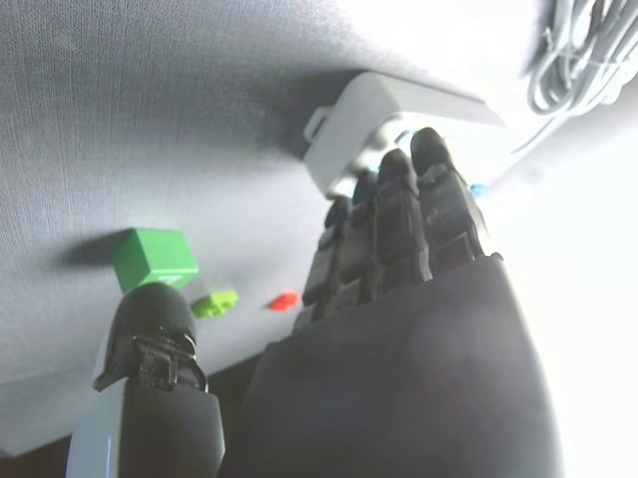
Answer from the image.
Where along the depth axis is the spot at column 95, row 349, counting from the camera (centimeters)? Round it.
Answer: 27 centimeters.
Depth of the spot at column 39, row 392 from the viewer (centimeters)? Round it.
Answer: 29 centimeters.
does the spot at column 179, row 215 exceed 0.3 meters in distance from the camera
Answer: No.
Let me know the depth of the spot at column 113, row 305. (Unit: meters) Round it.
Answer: 0.23 meters.
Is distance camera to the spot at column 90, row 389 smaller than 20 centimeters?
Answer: No.
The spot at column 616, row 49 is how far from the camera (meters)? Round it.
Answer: 0.19 meters.
